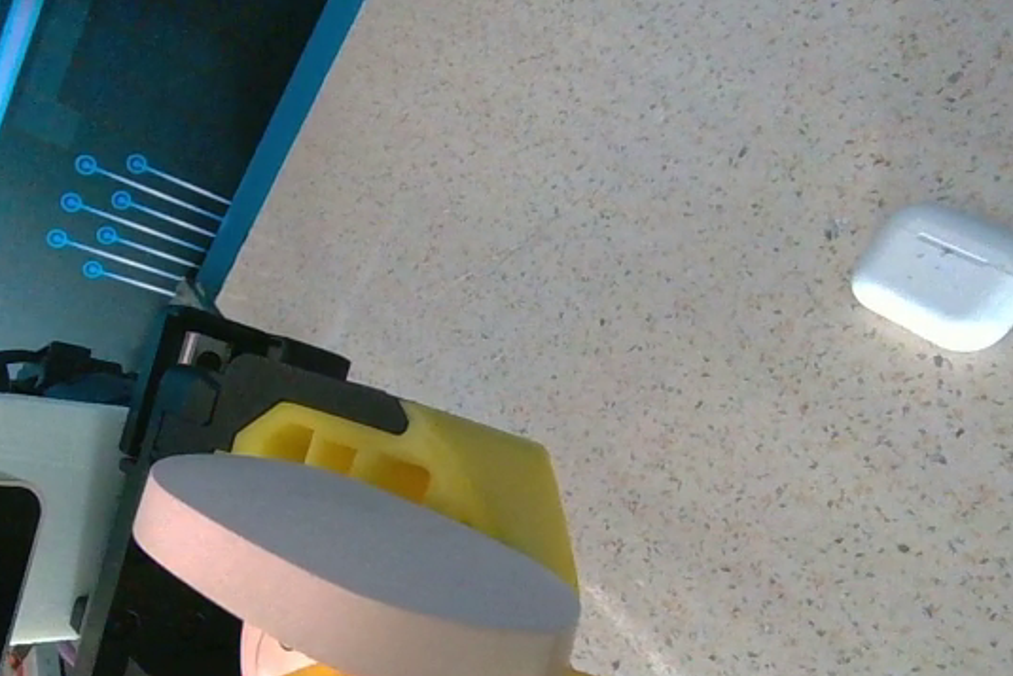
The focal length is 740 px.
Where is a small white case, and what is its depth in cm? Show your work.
Pixel: (940, 279)
Edge pixels: (922, 338), (970, 216)
Span in the image = sqrt((970 - 922)^2 + (338 - 216)^2) = 131 px
Real span ≈ 4.7 cm
Depth = focal length * real span / span in the image = 740 * 4.7 / 131 = 26.5 cm
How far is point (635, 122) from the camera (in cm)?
40.5
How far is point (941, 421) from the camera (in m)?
0.283
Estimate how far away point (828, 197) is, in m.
0.326
